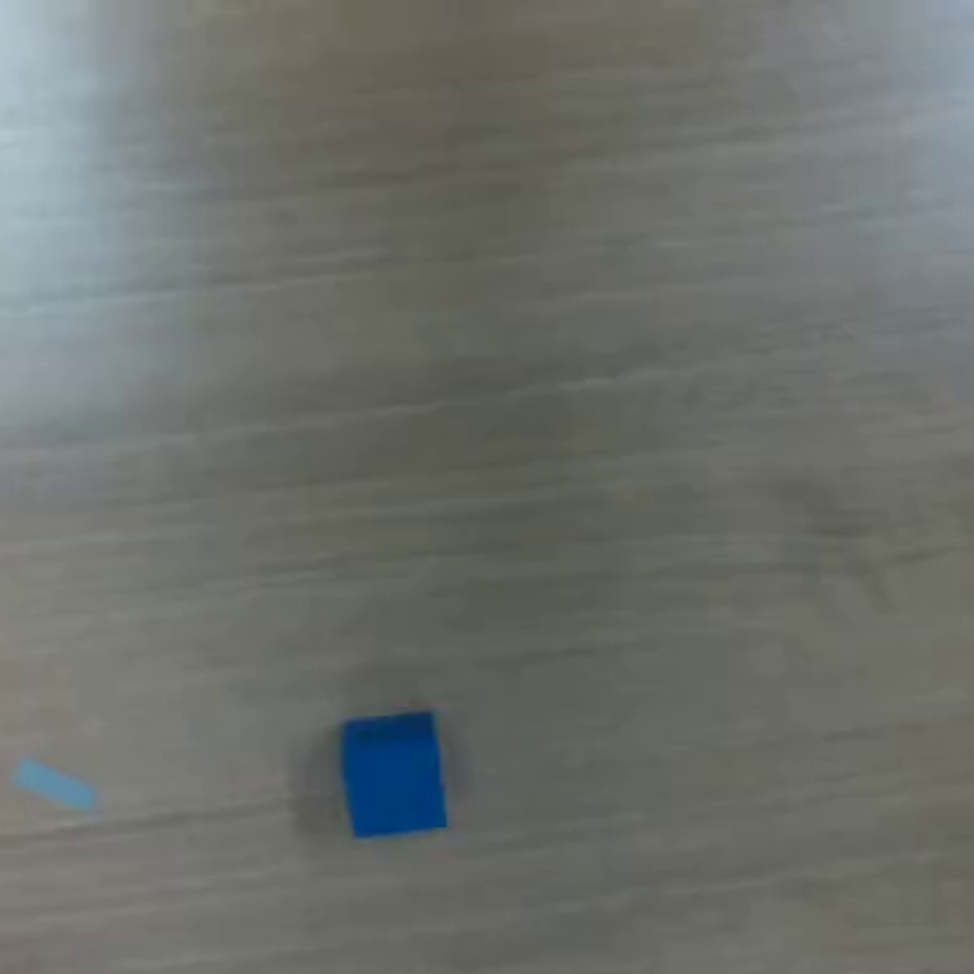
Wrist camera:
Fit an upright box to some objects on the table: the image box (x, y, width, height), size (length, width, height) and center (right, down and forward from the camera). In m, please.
- blue cube: [342, 711, 107, 126]; [0.028, 0.025, 0.026]; [-0.025, 0.075, 0.378] m

